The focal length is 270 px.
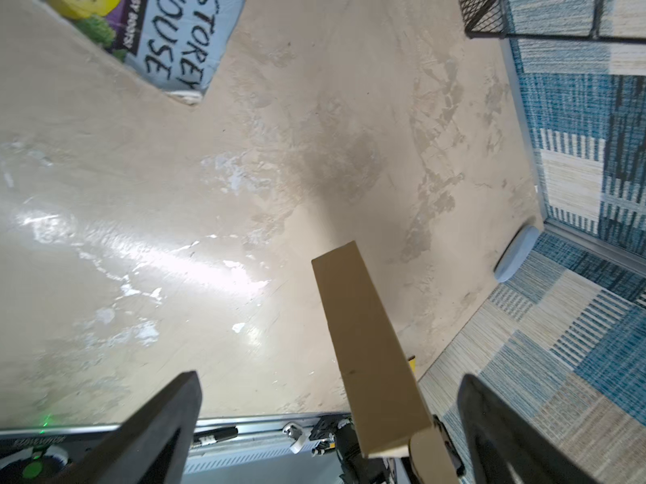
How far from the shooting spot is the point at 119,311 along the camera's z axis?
0.301m

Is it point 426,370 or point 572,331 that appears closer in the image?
point 572,331

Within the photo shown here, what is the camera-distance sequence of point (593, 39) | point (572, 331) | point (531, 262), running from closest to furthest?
point (593, 39) → point (572, 331) → point (531, 262)

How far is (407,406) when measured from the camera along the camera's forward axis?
0.191 meters

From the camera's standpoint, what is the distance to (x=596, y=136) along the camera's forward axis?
461mm

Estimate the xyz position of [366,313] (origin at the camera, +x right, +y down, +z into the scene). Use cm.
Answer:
(3.7, 5.7, 23.5)

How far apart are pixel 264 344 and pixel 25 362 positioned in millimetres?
264

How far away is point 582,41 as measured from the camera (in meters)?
0.347

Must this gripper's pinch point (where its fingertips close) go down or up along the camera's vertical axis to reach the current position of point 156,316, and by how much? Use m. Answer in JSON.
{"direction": "down", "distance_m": 0.034}

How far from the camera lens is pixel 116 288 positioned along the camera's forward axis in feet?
0.941

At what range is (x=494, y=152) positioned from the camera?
0.493 meters

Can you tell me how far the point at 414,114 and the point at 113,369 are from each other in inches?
19.08

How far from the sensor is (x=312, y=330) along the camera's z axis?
1.586 ft

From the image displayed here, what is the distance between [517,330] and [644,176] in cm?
48.6

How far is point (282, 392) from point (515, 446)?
1.740 ft

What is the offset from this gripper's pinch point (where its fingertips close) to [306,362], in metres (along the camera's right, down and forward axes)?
(-0.033, 0.166, 0.427)

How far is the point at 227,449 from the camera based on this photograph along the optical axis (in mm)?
534

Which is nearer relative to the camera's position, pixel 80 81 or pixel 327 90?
pixel 80 81

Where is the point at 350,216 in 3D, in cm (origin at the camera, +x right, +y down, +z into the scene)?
(3.9, -3.6, 39.5)

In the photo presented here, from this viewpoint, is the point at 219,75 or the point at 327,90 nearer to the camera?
the point at 219,75

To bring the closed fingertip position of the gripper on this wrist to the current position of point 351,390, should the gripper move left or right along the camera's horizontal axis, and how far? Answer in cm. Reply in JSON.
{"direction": "right", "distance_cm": 2.1}

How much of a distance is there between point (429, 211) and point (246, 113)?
0.352 meters

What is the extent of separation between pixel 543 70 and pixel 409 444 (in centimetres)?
53.5

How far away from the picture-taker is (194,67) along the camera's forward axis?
202 millimetres

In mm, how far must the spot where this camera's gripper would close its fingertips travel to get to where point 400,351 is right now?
134

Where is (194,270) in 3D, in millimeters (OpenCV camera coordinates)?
(-150, 31, 320)

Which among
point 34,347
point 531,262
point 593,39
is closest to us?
point 34,347
